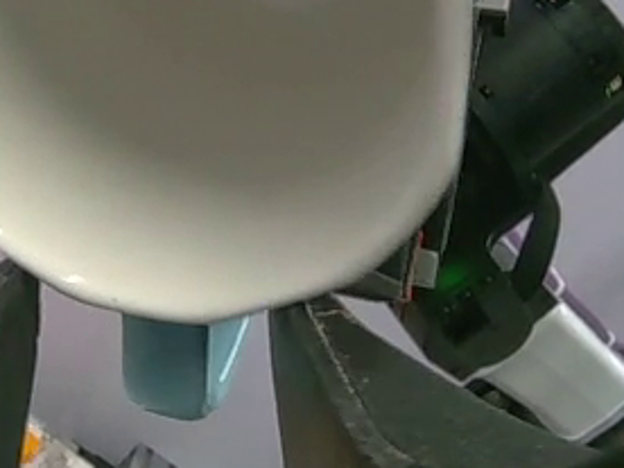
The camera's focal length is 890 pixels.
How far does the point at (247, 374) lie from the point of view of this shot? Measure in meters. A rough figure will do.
0.87 meters
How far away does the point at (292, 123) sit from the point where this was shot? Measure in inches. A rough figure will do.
5 inches
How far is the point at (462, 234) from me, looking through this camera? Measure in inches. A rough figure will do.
14 inches
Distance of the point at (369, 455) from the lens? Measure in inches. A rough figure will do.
3 inches
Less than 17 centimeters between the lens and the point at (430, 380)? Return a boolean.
true
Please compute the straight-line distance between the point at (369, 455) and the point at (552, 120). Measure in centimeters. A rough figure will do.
28 centimeters
